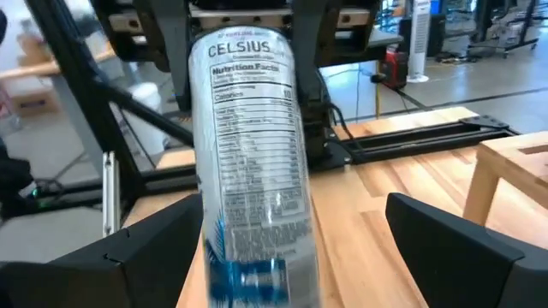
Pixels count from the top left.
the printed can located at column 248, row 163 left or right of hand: Left
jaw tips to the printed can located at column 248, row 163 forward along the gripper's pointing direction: 2 cm
